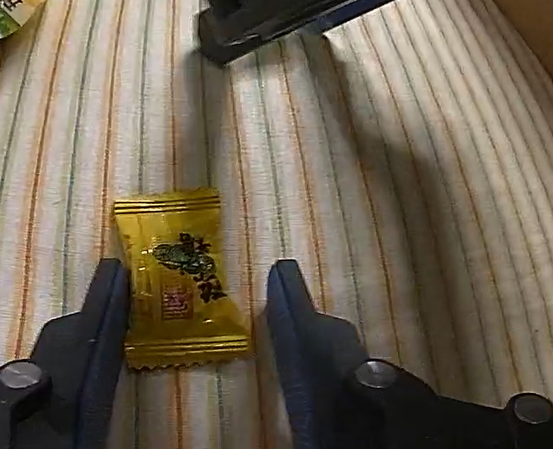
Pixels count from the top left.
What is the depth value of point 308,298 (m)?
The distance from the camera to point 308,298 is 0.110 meters.
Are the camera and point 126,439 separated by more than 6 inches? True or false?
false
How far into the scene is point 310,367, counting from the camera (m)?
The depth of point 310,367 is 0.090 meters.
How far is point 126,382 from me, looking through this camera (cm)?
Point 126,382 appears at a camera distance of 11.2 centimeters.
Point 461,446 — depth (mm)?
Along the camera's viewing axis, point 461,446 is 75 millimeters out.
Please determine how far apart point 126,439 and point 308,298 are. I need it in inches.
The real-world distance between point 126,439 and point 308,298 is approximately 2.0 inches.
